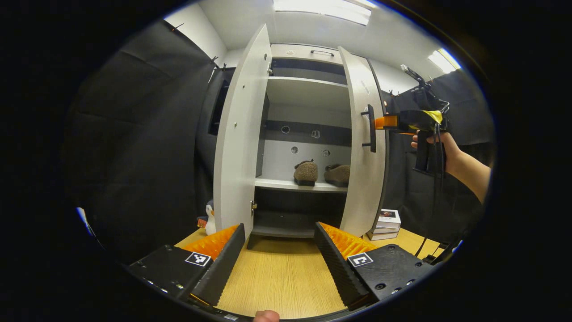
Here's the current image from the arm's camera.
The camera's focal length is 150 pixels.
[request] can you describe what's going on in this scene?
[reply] a pale cabinet stands on a wooden surface with both its doors open, and a pair of brown shoes sits on a shelf inside. a hand on the right holds a black and orange gripper up by one door's handle, while two more orange and black jaws show at the bottom. dark cloth hangs around the sides.
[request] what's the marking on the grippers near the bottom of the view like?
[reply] each one has a small square black-and-white marker on it.
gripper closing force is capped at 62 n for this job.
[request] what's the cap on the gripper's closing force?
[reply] 62 n
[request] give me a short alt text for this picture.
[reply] fisheye view of an open cabinet with brown shoes inside and a handheld gripper at the right door.
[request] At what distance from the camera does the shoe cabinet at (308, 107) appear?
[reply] 68.9 cm
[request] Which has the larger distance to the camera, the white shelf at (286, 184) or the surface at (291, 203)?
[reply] the surface at (291, 203)
